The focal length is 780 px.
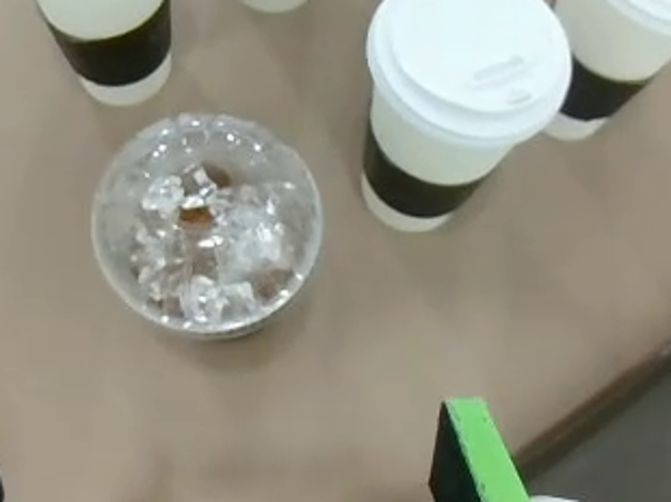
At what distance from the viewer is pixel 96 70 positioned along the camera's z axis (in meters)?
0.43

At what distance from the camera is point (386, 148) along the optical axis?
1.187 feet

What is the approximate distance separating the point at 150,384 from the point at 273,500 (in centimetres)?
9.4

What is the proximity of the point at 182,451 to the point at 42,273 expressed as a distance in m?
0.13

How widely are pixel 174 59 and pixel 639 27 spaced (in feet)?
0.95

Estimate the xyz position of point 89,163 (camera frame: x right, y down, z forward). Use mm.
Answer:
(-151, -53, 465)

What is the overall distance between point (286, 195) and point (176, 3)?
0.861 feet

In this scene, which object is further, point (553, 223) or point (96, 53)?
point (553, 223)

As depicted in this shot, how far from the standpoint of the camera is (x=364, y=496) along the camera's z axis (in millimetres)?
420

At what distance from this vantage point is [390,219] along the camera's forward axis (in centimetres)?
45.8

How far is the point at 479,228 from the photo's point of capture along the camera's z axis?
47.5 cm

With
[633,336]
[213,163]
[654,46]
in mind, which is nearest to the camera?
[213,163]

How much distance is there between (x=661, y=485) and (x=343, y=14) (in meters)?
0.37

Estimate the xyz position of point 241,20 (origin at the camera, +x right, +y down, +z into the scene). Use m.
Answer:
(-0.063, -0.153, 0.505)

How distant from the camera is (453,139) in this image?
0.31m

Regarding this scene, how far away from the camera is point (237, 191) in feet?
0.96

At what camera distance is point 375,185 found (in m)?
0.43

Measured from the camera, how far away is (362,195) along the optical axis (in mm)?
473

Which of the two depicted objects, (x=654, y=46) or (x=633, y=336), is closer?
(x=654, y=46)

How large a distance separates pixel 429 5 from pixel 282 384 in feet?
0.74

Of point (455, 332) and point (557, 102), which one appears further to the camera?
point (455, 332)

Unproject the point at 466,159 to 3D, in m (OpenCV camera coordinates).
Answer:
(0.056, -0.039, 0.332)

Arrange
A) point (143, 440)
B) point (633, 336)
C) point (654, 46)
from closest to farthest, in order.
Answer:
point (654, 46)
point (143, 440)
point (633, 336)
